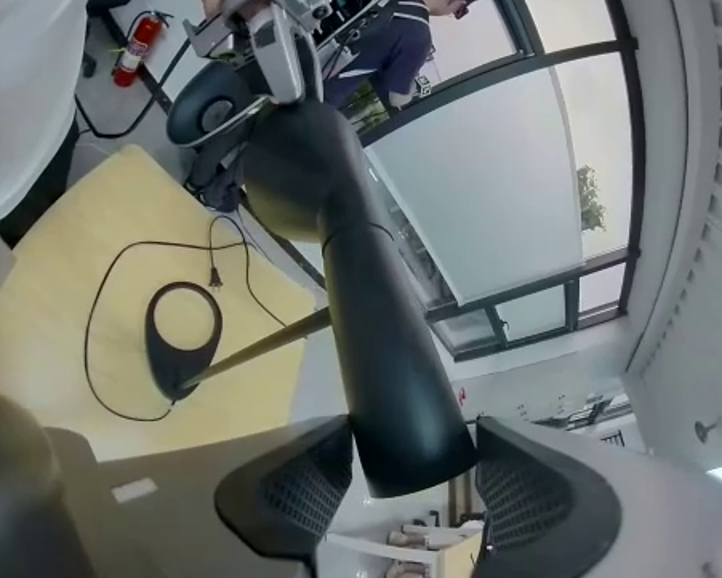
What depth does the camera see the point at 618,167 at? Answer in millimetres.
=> It's about 1021mm away.
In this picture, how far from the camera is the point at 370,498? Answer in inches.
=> 56.7in or so.
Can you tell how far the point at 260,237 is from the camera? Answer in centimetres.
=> Somewhere near 161.9cm.
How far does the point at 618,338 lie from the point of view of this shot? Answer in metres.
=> 1.671m, roughly.
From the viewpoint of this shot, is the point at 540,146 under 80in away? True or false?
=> True.
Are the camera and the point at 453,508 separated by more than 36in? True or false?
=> True.
